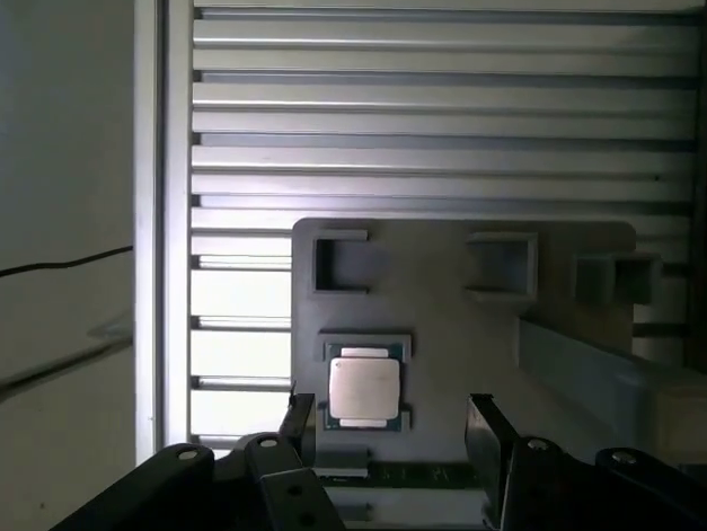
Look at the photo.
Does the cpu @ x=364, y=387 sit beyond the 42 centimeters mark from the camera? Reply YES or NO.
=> NO
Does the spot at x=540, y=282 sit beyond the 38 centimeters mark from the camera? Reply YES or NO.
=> NO
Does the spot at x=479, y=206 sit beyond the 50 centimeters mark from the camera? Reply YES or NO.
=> NO
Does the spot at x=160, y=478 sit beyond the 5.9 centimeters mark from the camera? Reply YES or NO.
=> YES
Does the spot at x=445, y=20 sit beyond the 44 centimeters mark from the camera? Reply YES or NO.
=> NO
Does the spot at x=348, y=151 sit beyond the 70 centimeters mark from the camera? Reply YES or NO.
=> NO
